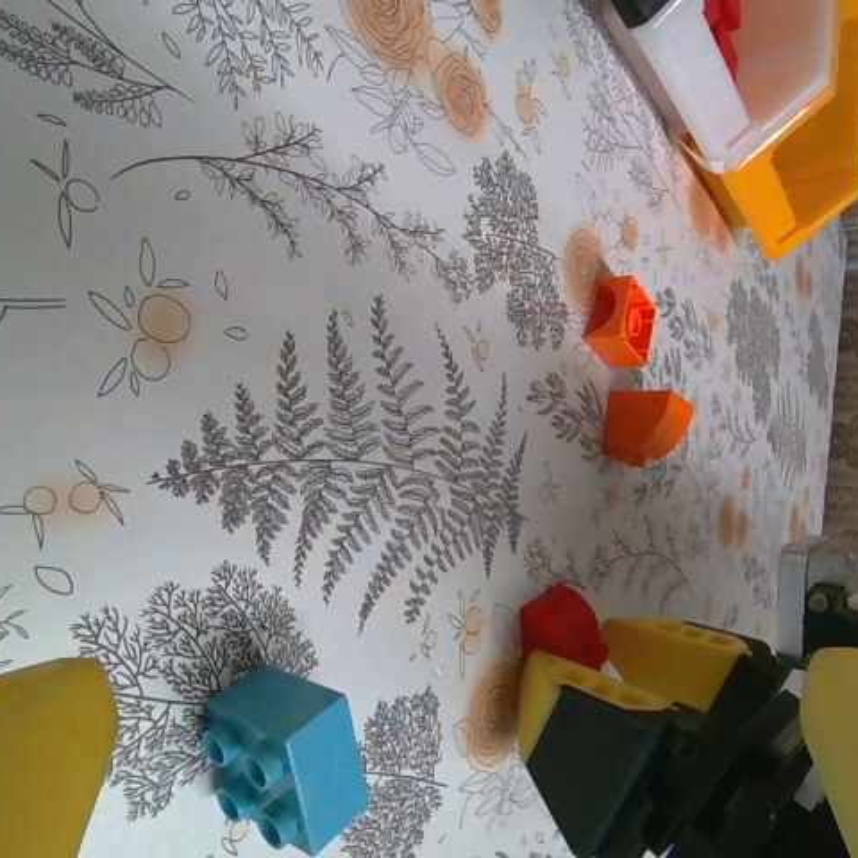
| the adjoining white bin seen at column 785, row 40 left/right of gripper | right |
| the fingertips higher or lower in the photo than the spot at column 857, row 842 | higher |
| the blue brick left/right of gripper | left |
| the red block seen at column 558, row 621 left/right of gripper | right |
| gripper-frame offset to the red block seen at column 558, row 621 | right 4.4 cm, down 12.2 cm and forward 15.2 cm |
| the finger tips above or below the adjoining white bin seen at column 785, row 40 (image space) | below |
